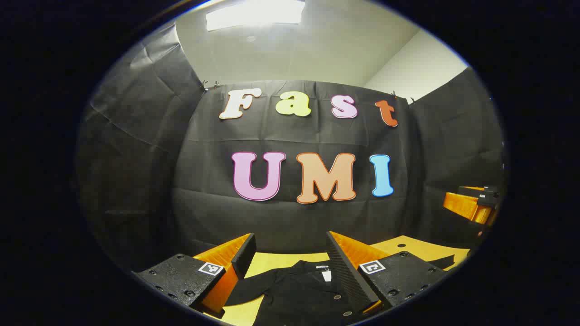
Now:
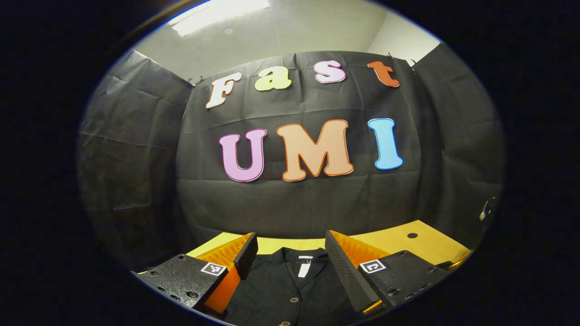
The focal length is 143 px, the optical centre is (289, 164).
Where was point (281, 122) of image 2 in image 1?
[299, 149]
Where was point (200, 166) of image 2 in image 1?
[205, 178]
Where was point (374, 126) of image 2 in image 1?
[374, 160]
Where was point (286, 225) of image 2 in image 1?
[293, 242]
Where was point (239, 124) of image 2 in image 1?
[257, 143]
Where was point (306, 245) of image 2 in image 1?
[317, 258]
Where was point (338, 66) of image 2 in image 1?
[352, 102]
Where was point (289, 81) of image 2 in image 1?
[309, 110]
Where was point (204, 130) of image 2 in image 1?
[213, 141]
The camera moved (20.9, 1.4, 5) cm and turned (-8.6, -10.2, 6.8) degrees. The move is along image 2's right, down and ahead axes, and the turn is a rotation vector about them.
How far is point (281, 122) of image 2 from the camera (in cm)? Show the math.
In image 1: (299, 149)
Lens distortion: too large to triangulate
Estimated depth ≈ 67.7 cm
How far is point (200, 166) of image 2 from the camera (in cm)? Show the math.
In image 1: (205, 178)
Lens distortion: too large to triangulate
Estimated depth ≈ 77.0 cm
